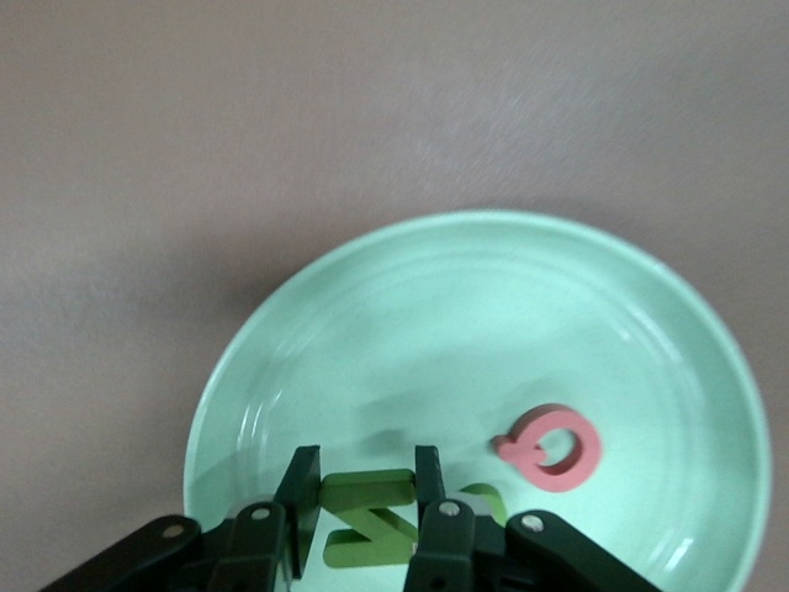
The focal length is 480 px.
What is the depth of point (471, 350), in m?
0.174
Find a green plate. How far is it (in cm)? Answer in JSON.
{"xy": [437, 327], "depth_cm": 17.3}
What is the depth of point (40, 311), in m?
0.174
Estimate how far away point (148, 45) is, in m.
0.159
